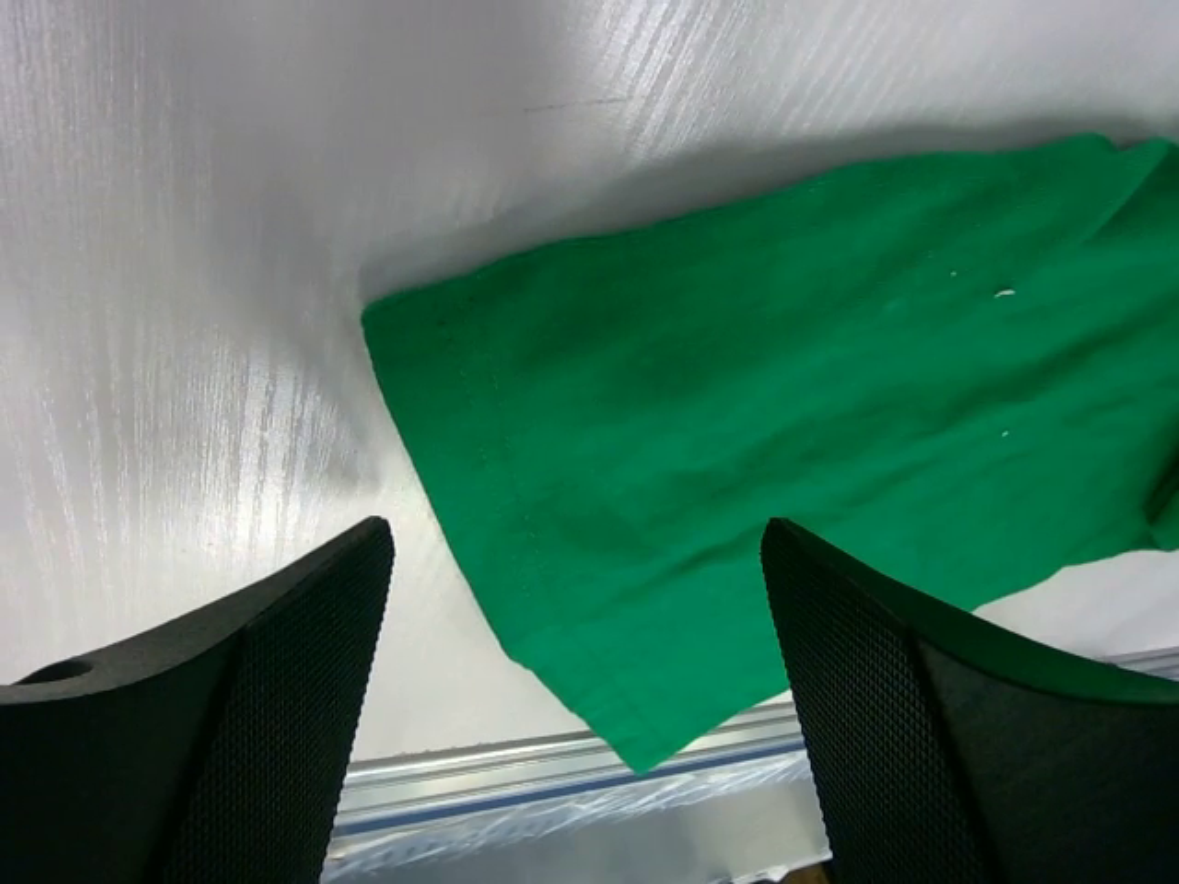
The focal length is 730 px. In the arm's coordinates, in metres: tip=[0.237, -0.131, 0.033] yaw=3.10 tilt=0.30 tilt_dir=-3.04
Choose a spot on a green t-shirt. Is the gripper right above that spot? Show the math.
Green t-shirt: at (910, 358)
Going straight down, the gripper lands at: (549, 464)
Offset right in the image ≈ 0.090 m
Offset up in the image ≈ 0.010 m
Image right, in the arm's axes = (cos(yaw), sin(yaw)) = (cos(3.10), sin(3.10)) = (-0.999, 0.042)
Image up, in the arm's axes = (-sin(yaw), cos(yaw)) = (-0.042, -0.999)
Move = offset right * image right + offset up * image up = 0.090 * (-0.999, 0.042) + 0.010 * (-0.042, -0.999) = (-0.090, -0.006) m
New position = tip + move = (0.237, -0.131) + (-0.090, -0.006) = (0.147, -0.137) m
Distance to move = sqrt((-0.090)^2 + (-0.006)^2) = 0.090 m
Lined up (within 0.02 m)? 0.090 >= 0.02, so no
